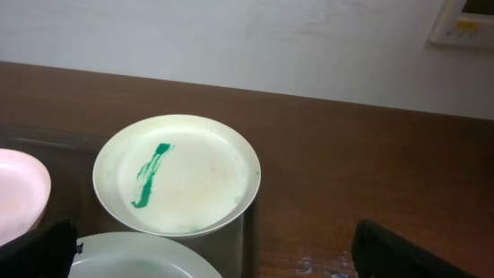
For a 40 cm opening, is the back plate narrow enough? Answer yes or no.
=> yes
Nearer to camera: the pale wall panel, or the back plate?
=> the back plate
